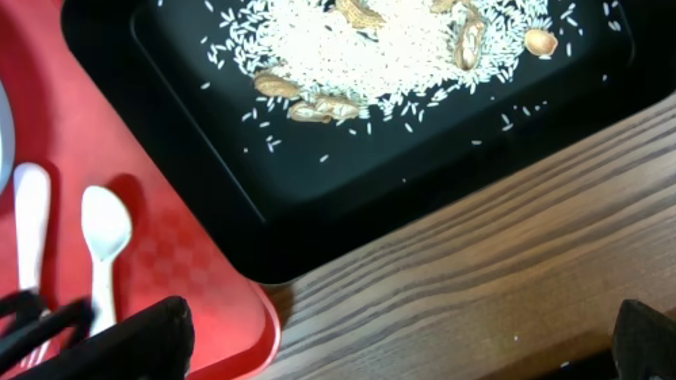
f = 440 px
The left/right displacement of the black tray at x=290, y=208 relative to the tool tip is 7.3cm to the left.
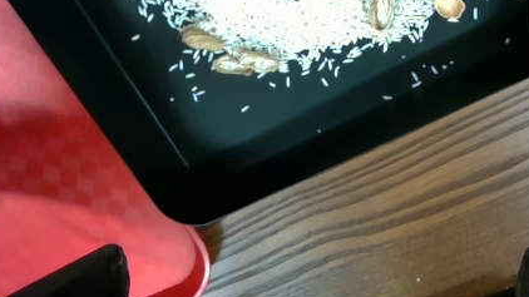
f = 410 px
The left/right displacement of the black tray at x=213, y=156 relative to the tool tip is 7.6cm to the left.
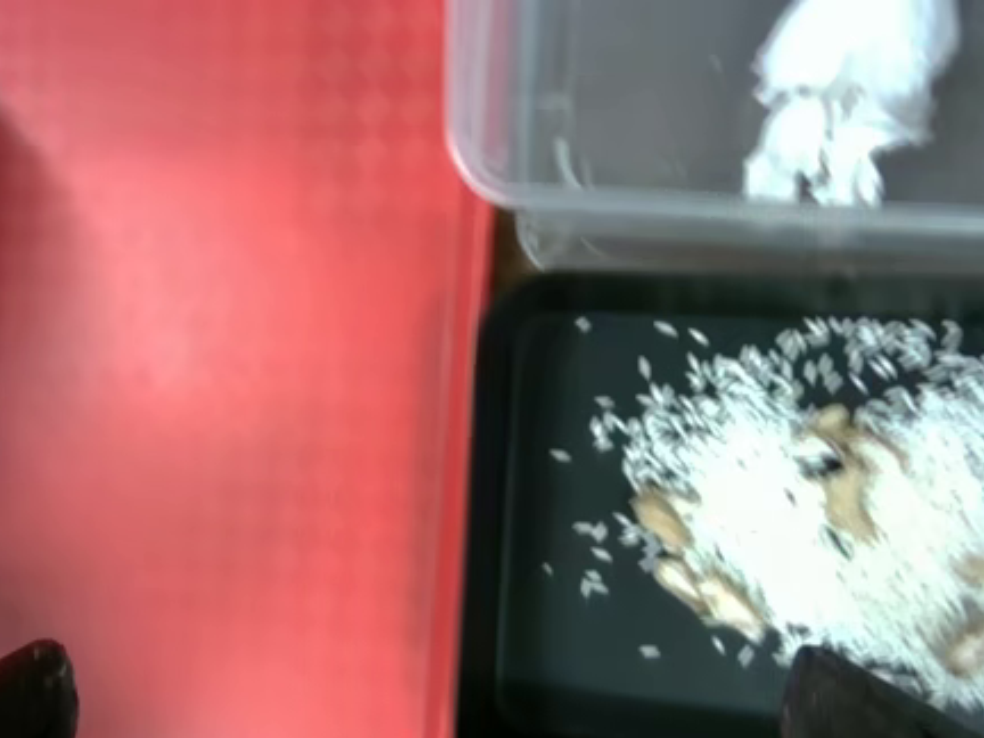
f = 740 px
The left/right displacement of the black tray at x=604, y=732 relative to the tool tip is 6.8cm to the right.
